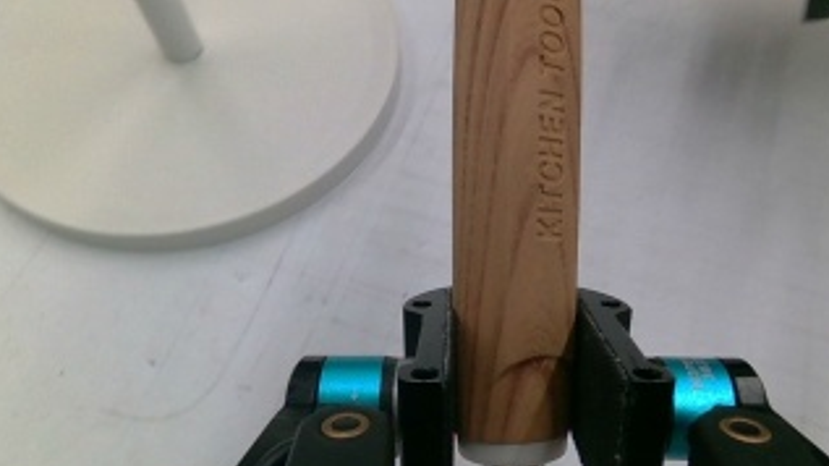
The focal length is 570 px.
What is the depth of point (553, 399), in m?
0.09
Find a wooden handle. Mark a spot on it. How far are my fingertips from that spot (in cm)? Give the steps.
Where the fingertips would meet: pixel (506, 349), depth ≈ 11.4 cm
Wooden handle: pixel (516, 56), depth ≈ 8.7 cm
Ahead = object depth - fingertip depth = 8.7 - 11.4 = -2.7 cm
Right of the fingertips ≈ -0.1 cm
Down from the fingertips ≈ -4.7 cm
Straight-line distance = √(ahead² + right² + down²) = √((-2.7)² + (-0.1)² + (-4.7)²) = 5.4 cm
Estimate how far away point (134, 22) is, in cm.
28.0
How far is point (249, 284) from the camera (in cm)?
23.7
